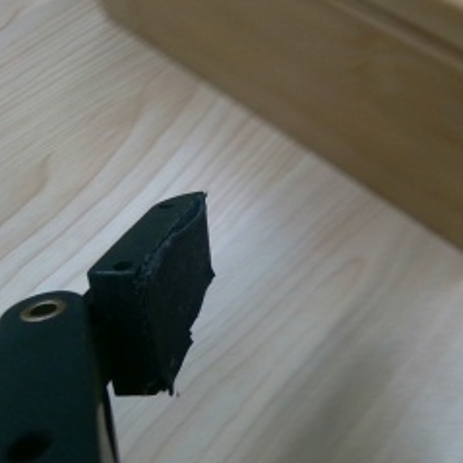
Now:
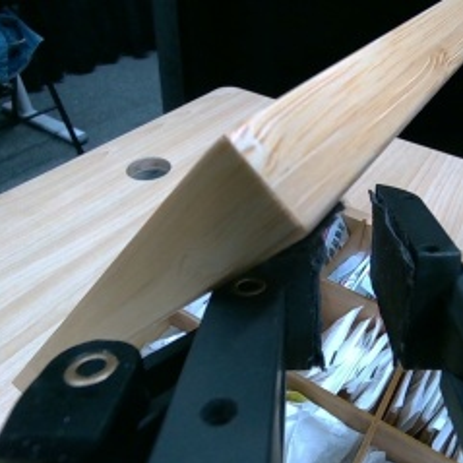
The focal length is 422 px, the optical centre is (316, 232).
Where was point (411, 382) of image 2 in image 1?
out of view
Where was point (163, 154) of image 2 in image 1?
out of view
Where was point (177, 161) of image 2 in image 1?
out of view
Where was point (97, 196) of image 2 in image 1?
out of view
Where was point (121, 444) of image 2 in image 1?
on the gripper
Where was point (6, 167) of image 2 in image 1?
out of view
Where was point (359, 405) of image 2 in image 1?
out of view
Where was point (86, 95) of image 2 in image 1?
out of view
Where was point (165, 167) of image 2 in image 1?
out of view
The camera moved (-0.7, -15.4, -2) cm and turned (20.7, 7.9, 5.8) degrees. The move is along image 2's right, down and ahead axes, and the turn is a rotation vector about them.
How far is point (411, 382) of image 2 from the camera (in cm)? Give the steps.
Same point in image 1: out of view, so can't triangulate
Depth by eye ~ 23.0 cm
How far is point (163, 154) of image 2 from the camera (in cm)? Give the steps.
Same point in image 1: out of view, so can't triangulate
Depth by eye ~ 51.1 cm
